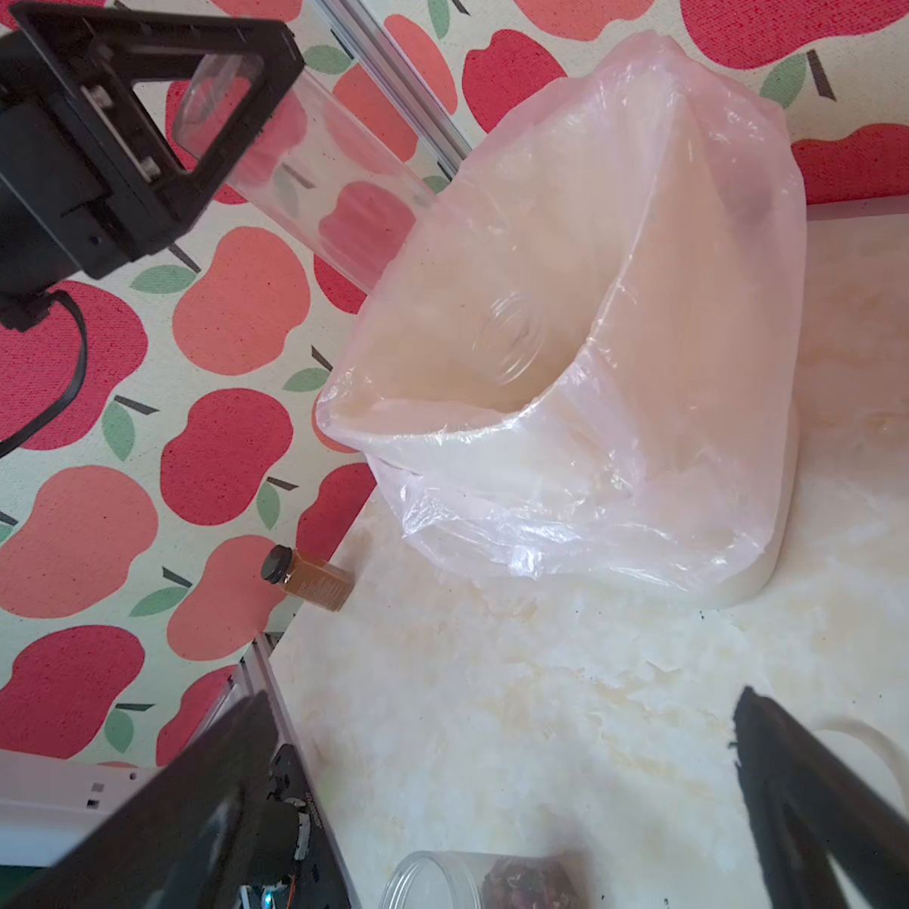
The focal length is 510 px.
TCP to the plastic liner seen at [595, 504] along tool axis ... 108 millimeters.
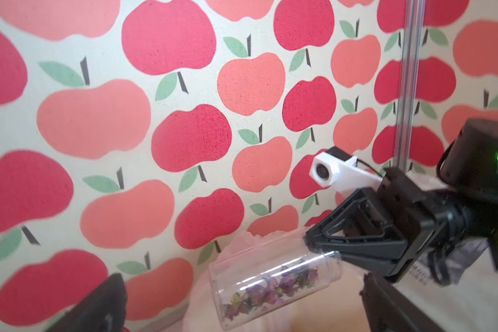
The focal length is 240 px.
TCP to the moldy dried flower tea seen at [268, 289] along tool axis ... 70 millimeters.
